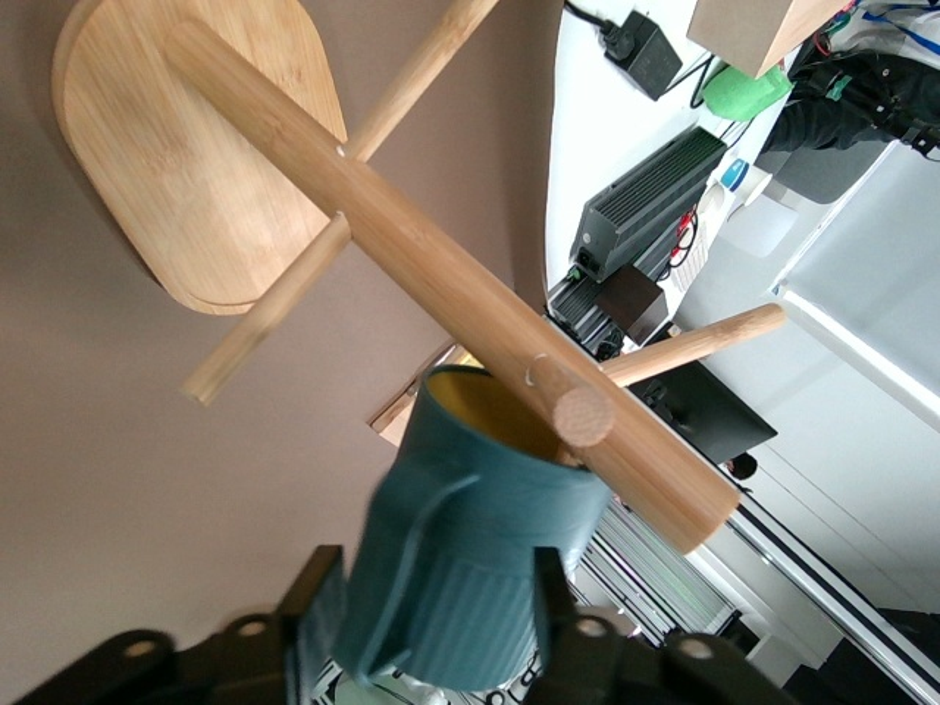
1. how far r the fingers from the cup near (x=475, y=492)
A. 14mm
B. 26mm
B
